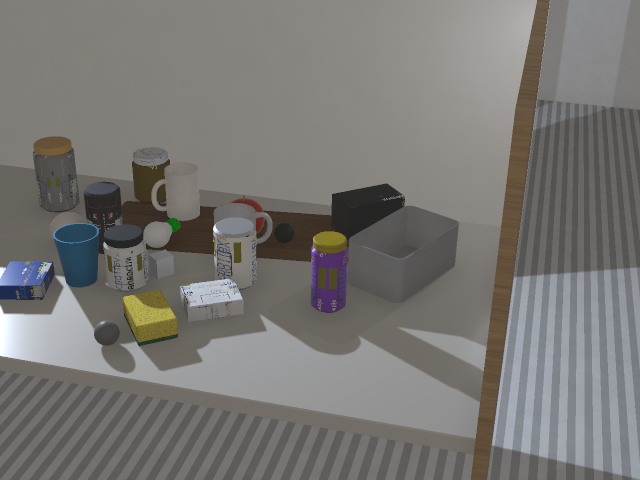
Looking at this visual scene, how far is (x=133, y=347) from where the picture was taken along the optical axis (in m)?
1.436

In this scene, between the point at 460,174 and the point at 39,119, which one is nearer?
the point at 460,174

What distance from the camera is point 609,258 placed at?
3.399 m

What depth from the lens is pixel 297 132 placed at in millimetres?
2158

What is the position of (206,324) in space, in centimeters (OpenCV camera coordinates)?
(-18.7, 13.9, 149.9)

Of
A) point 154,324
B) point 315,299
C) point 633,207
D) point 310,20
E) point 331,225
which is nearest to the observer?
point 154,324

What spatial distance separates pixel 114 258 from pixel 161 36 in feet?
2.538

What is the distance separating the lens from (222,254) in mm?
1569

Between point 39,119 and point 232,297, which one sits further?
point 39,119

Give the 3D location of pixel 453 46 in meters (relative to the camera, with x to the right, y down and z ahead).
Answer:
(0.289, -0.419, 1.975)

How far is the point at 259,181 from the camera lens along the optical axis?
7.355ft

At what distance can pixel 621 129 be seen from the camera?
4.642 metres

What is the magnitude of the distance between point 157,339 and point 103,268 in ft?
0.899

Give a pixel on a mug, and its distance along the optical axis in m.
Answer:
(179, 191), 1.807 m

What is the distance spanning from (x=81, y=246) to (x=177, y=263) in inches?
7.69

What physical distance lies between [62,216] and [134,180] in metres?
0.231

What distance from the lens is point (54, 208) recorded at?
1856 millimetres

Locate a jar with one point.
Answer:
[149,173]

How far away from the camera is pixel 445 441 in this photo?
1.266 meters
